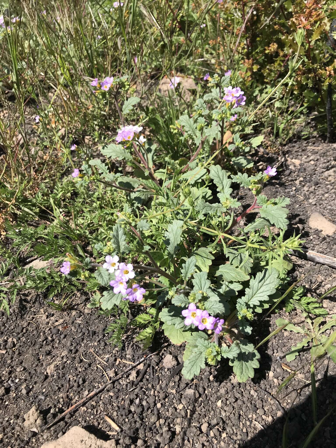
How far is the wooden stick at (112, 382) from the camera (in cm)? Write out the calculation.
Edge pixels: (43, 429), (167, 342)
Real size ≈ 14.1 cm
Size in the image = √((167 − 43)² + (429 − 342)²) = 151 px
Focal length ≈ 350 px
Depth = focal length × real size / size in the image = 350 × 14.1 / 151 = 32.7 cm
